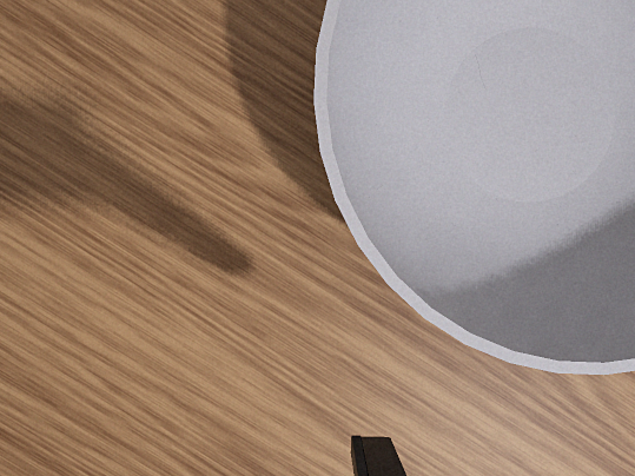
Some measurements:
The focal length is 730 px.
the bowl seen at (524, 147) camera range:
22.3cm.
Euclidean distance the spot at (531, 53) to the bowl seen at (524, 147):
2.9cm.
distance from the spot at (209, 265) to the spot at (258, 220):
2.1cm.
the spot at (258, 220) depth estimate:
22.6cm.
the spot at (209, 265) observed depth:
22.6cm.
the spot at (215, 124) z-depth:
22.3cm.
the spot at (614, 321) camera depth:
19.7cm.
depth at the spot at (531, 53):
22.2cm.
